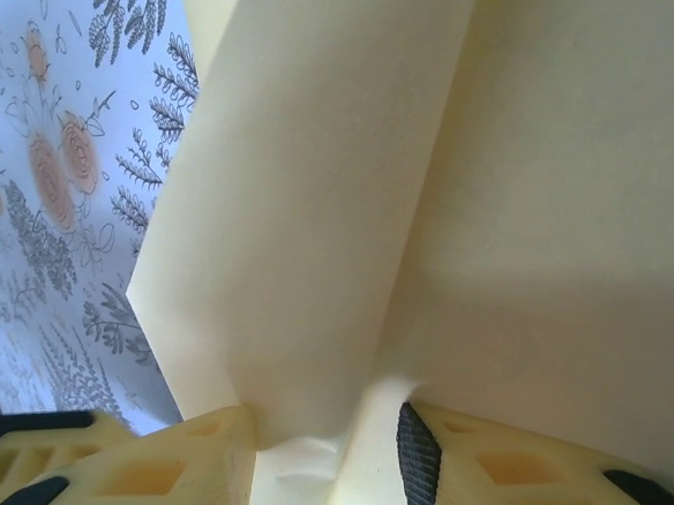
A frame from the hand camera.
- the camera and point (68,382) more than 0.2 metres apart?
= Yes.
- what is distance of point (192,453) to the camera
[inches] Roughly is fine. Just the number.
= 3
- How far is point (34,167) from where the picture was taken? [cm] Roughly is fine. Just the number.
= 20
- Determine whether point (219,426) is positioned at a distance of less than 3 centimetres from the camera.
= No.
